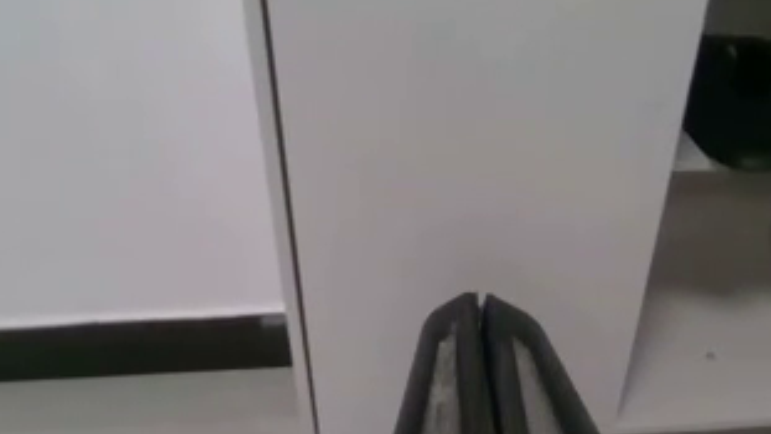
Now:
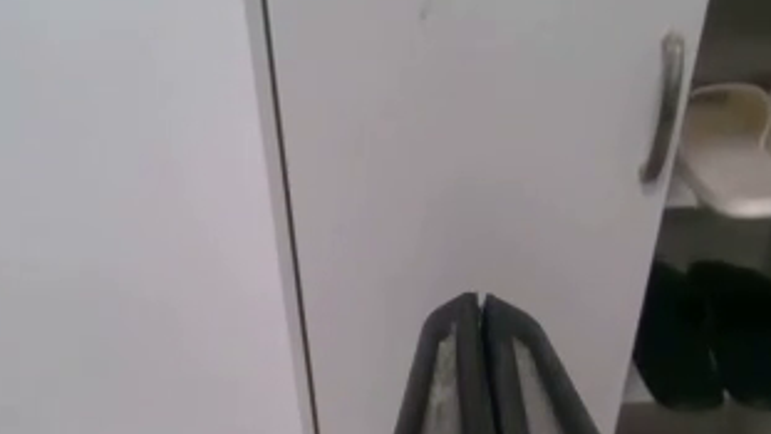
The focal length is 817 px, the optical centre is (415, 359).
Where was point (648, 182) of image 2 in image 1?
out of view
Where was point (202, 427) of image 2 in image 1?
[162, 272]
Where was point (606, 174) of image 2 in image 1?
out of view
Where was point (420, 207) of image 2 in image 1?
out of view
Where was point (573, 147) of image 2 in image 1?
out of view
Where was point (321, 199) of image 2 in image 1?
out of view
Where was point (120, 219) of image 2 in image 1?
out of view
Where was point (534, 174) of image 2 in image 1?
out of view
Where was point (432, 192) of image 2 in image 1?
out of view
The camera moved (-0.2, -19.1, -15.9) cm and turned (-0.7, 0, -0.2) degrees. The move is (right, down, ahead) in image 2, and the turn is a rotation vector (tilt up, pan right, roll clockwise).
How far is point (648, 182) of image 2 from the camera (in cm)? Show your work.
Same point in image 1: out of view, so can't triangulate
Depth by eye ≈ 53.1 cm
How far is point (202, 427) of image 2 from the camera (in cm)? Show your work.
Same point in image 1: (162, 272)
Lens distortion: small
With the camera's turn undone = (162, 272) rotated by (0.7, 0, 0.2) degrees = (162, 261)
Shift in y = 261 - 427 = -166 px
Pixels from centre = 261 - 359 = -98 px
Depth = (focal length * move down - pixels from centre * move ahead) / shift = (817 * (-19.1) - (-98) * (-15.9)) / (-166) = (-15604.7 - 1558.2) / (-166) = -17162.9 / (-166) = 103.4 cm
